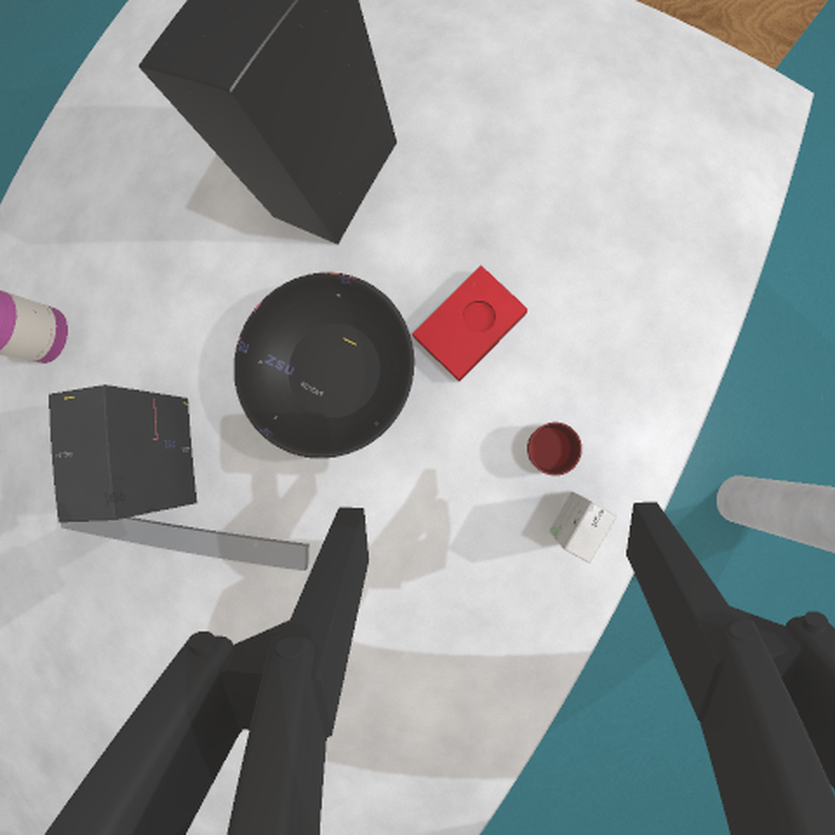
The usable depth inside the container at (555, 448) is 27 millimetres.
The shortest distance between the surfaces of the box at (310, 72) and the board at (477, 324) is 82 millimetres.
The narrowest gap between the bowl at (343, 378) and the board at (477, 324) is 4 millimetres.
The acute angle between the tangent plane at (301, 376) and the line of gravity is 90°.
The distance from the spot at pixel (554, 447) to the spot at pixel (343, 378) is 139 millimetres.
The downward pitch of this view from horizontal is 84°.
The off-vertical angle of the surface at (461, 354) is 90°.
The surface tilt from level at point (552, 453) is 0°.
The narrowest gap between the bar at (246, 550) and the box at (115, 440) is 10 millimetres.
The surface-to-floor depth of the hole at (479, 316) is 4 millimetres.
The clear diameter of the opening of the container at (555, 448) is 29 millimetres.
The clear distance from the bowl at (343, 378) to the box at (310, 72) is 29 millimetres.
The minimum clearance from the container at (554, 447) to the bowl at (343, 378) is 74 millimetres.
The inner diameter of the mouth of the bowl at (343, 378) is 108 millimetres.
